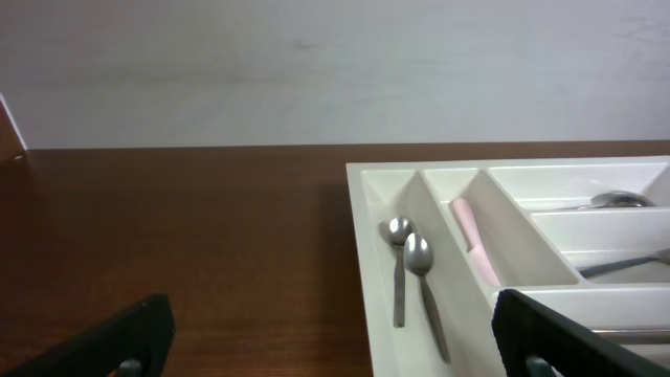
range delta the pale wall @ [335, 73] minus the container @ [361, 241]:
9.8 in
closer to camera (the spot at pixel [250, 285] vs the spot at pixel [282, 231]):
The spot at pixel [250, 285]
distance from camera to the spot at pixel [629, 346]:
10.5 in
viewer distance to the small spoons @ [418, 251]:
13.4 in
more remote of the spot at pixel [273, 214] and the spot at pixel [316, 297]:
The spot at pixel [273, 214]
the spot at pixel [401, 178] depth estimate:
17.0 in
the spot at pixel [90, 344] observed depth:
2.6 in
